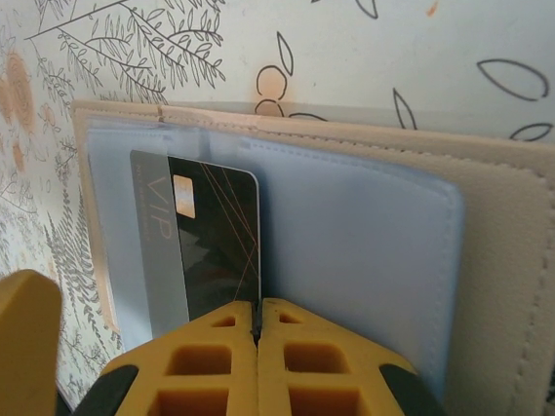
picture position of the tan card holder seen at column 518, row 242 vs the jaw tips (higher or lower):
higher
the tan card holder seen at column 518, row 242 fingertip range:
0.06 m
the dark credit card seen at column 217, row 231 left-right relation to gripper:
left
